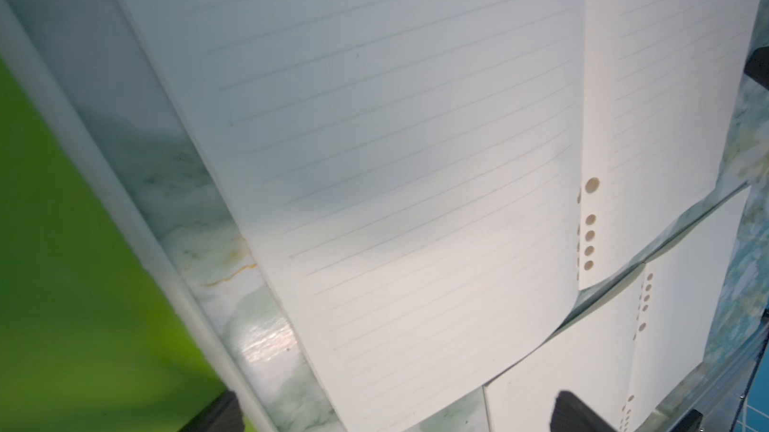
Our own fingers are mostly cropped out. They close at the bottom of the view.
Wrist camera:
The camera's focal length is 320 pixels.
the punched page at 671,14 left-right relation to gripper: Right.
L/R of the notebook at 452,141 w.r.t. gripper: Right.
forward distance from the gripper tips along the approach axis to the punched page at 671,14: 118 mm.
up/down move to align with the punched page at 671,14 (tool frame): 105 mm up.
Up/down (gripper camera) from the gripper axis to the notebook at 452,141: Up.
